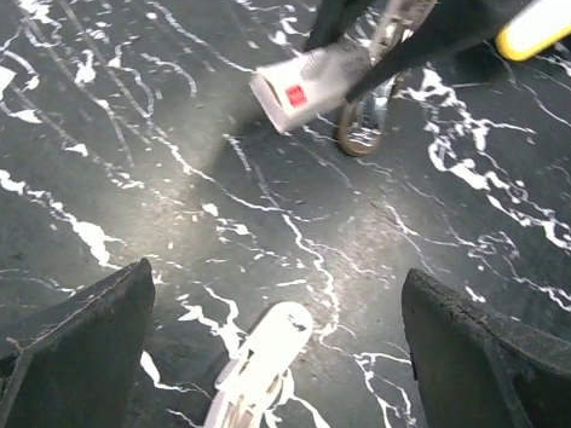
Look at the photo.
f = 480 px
Out of the spot at pixel (x=269, y=15) and the white mini stapler at (x=252, y=398), closest to the camera is the white mini stapler at (x=252, y=398).
Out of the spot at pixel (x=469, y=233) and the spot at pixel (x=27, y=111), closest to the camera is the spot at pixel (x=27, y=111).
Out of the spot at pixel (x=157, y=307) and the spot at pixel (x=380, y=4), closest to the camera is the spot at pixel (x=157, y=307).
The camera is separated from the spot at pixel (x=437, y=212) by 0.32 m.
In this image, the depth of the spot at pixel (x=381, y=97) is roughly 0.31 m.
Going straight from the spot at pixel (x=381, y=97) to the white mini stapler at (x=252, y=398) covers 0.20 m.
